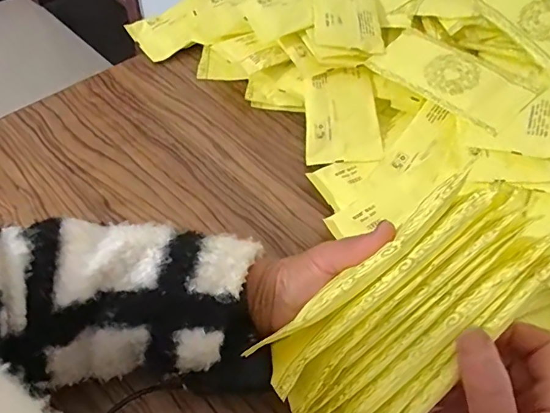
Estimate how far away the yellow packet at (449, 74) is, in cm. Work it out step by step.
Edge pixels: (388, 45), (518, 113)
True span ≈ 16.6 cm
Span in the image = √((518 − 388)² + (113 − 45)²) = 147 px
Focal length ≈ 460 px
Depth = focal length × true span ÷ span in the image = 460 × 16.6 ÷ 147 = 51.9 cm
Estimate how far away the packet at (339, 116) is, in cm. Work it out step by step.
Edge pixels: (343, 69), (343, 161)
True span ≈ 10.8 cm
Span in the image = 161 − 69 = 92 px
Depth = focal length × true span ÷ span in the image = 460 × 10.8 ÷ 92 = 54.0 cm
